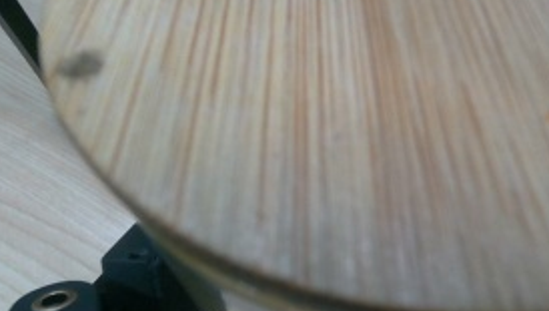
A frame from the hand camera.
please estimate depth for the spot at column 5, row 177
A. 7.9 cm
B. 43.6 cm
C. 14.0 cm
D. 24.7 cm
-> D. 24.7 cm
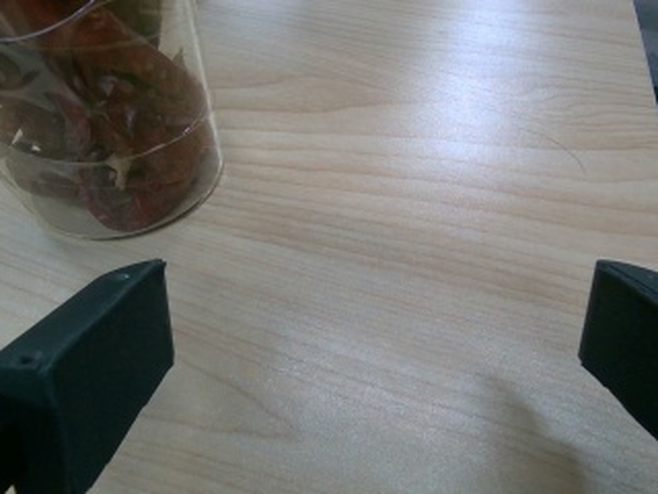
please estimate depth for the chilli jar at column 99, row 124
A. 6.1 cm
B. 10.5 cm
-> B. 10.5 cm
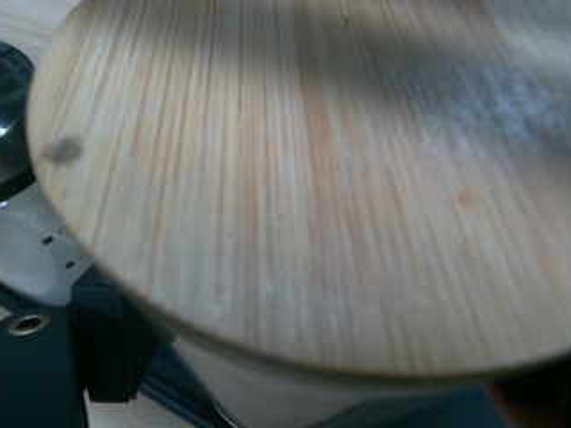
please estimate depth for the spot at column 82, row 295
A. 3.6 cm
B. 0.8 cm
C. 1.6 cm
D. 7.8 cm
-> D. 7.8 cm
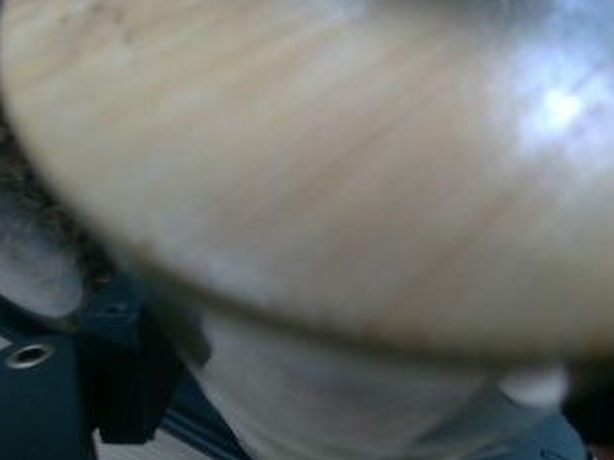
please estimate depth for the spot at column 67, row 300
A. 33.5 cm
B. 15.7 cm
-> B. 15.7 cm
